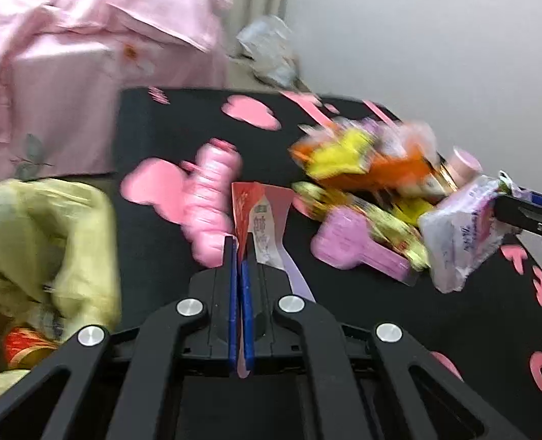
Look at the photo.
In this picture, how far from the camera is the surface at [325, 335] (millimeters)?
About 73 millimeters from the camera.

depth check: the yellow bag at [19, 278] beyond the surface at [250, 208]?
yes

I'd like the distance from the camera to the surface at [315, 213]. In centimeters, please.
I'd say 29.1 centimeters.

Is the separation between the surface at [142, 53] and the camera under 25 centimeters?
no

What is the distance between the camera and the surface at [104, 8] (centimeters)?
Somewhere near 35.7 centimeters.

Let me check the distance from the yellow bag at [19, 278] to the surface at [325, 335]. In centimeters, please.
That's roughly 33.4 centimeters.

